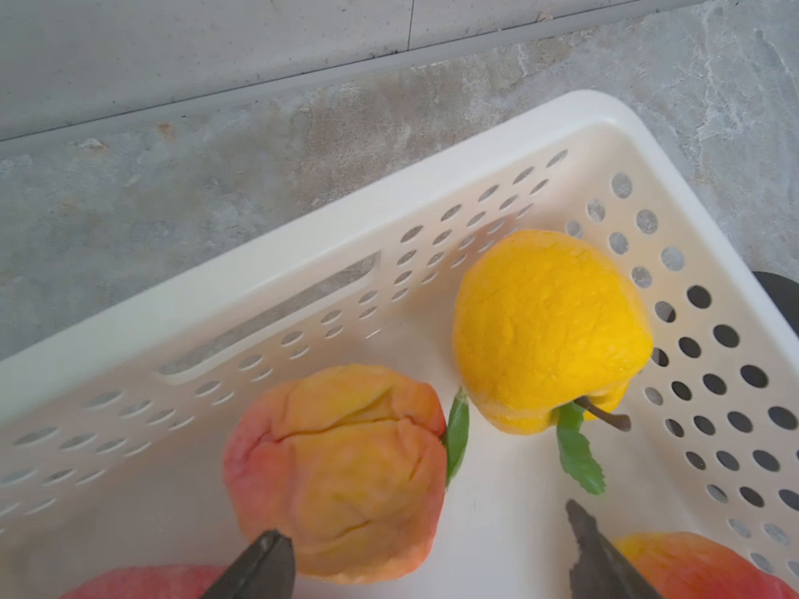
Operator: In a copy of this image mirrored top-to-bottom, is the orange-pink peach located at (x=339, y=467) to the left or right of the yellow peach located at (x=551, y=327)?
(1) right
(2) left
Robot: (2) left
Operator: Counting objects from the left edge of the photo, would the orange-pink peach located at (x=339, y=467) be counted before the yellow peach located at (x=551, y=327)?
(1) yes
(2) no
Robot: (1) yes
